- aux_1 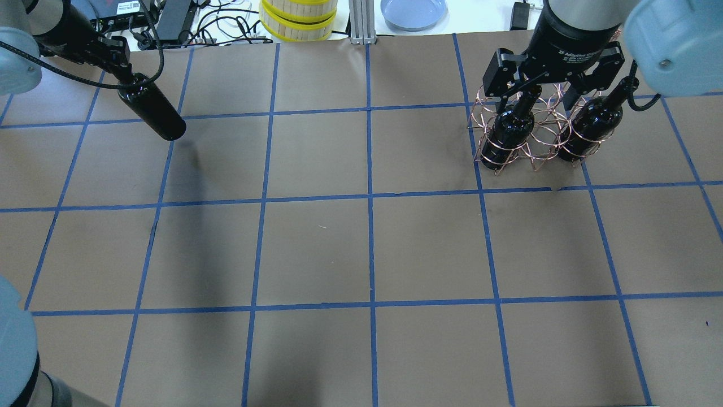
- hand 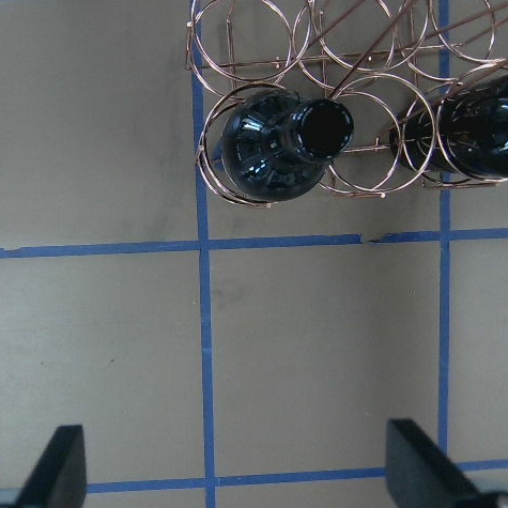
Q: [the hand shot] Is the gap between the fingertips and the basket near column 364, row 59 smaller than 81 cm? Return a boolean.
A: true
